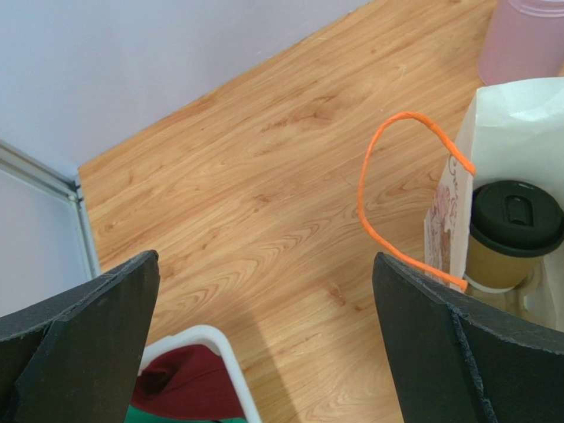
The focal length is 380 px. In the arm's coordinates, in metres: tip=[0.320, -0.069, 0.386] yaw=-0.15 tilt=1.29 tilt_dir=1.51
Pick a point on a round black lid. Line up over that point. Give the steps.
Round black lid: at (519, 223)
Spot straight below the gripper: (353, 342)
Error right in the picture ≈ 0.171 m
Error up in the picture ≈ 0.093 m
Picture right, in the arm's axes = (cos(yaw), sin(yaw)) = (cos(-0.15), sin(-0.15)) = (0.989, -0.149)
Picture up, in the arm's axes = (-sin(yaw), cos(yaw)) = (0.149, 0.989)
Move = error right × picture right + error up × picture up = 0.171 × (0.989, -0.149) + 0.093 × (0.149, 0.989) = (0.183, 0.066) m
New position = tip + move = (0.320, -0.069) + (0.183, 0.066) = (0.503, -0.003) m
Length of the move = √(0.183² + 0.066²) = 0.195 m
Lined up to begin with (within 0.02 m)? 0.195 ≥ 0.02, so no
